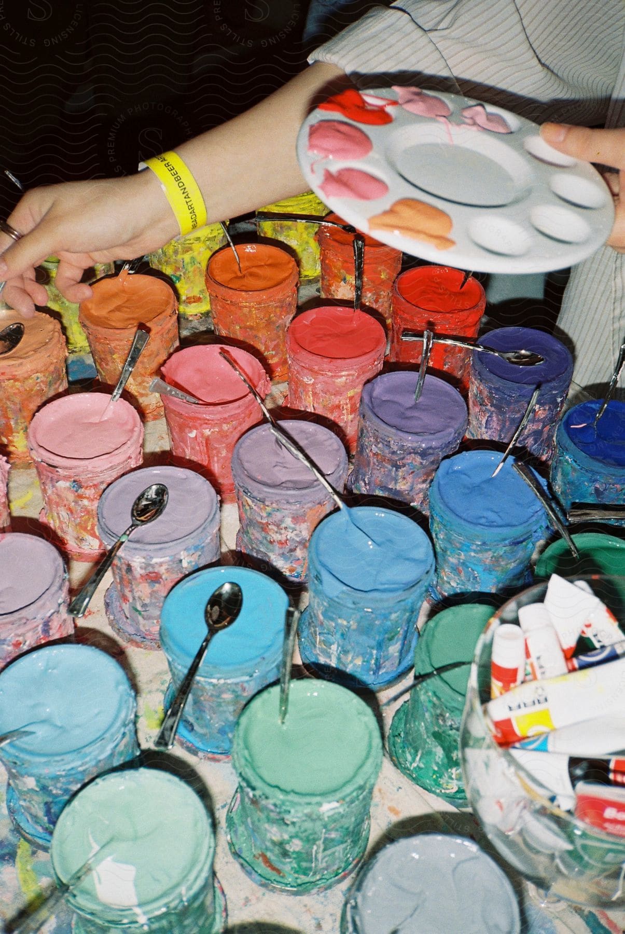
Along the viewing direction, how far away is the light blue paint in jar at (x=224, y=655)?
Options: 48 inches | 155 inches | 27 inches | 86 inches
27 inches
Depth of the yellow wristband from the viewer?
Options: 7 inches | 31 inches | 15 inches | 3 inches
31 inches
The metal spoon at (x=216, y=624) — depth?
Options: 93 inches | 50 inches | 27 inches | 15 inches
27 inches
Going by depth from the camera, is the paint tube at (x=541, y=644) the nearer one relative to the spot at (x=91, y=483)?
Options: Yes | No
Yes
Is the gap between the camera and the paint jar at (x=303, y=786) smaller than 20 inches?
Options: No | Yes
No
